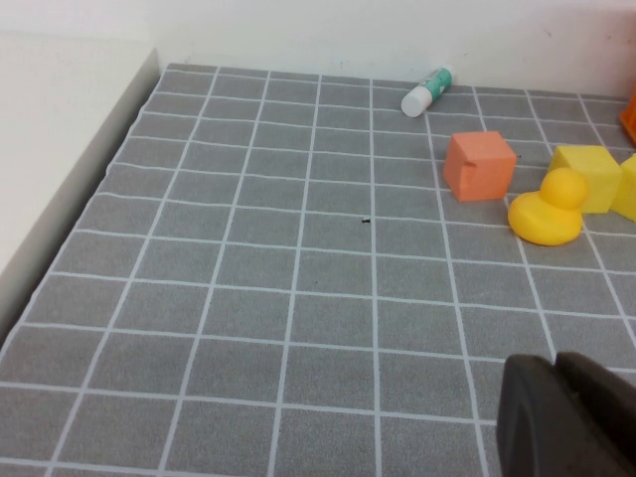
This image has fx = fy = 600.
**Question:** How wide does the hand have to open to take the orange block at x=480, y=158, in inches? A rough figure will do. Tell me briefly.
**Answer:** Side to side, the width of the orange block at x=480, y=158 is about 2 in.

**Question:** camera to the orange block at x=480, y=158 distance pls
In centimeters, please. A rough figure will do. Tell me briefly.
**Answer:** The orange block at x=480, y=158 lies at roughly 42 cm from the camera.

